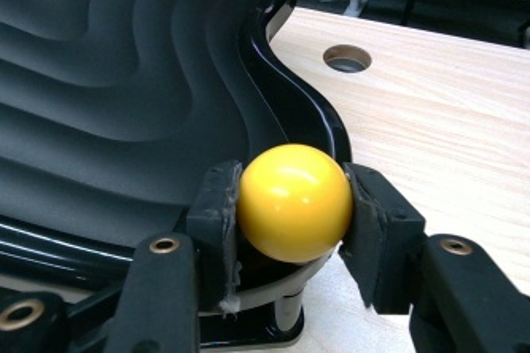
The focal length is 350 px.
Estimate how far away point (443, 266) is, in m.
0.065
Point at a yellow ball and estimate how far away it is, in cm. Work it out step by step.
Position in the image: (295, 204)
Endpoints: (295, 145), (295, 261)
Apparent size = 261 - 145 = 116 px
Real size ≈ 3.1 cm
Depth = focal length · real size / apparent size = 350 · 3.1 / 116 = 9.4 cm
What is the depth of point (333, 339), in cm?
19.7
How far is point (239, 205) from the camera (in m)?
0.095
